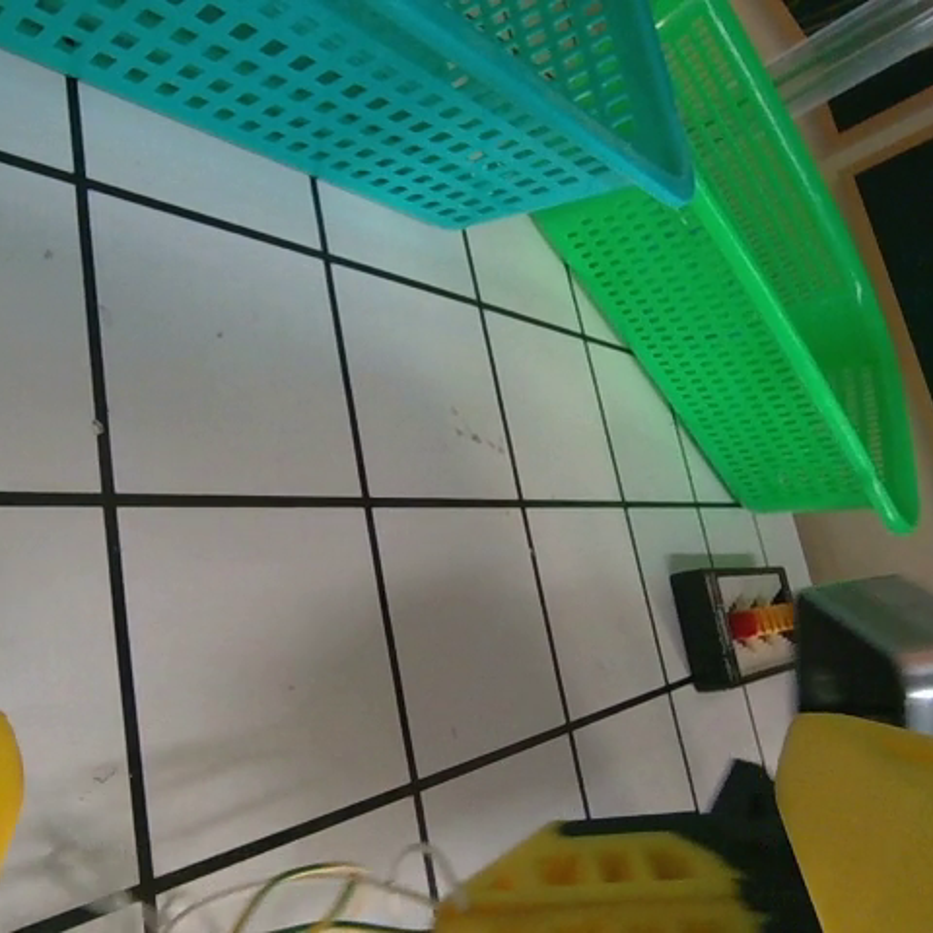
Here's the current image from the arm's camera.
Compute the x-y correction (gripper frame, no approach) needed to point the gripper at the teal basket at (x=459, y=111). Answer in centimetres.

2.2 to the right, then 6.6 up

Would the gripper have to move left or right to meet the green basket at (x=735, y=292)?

right

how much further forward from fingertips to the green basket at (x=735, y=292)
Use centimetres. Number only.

33.5

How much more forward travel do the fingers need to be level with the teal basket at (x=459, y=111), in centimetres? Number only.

21.3

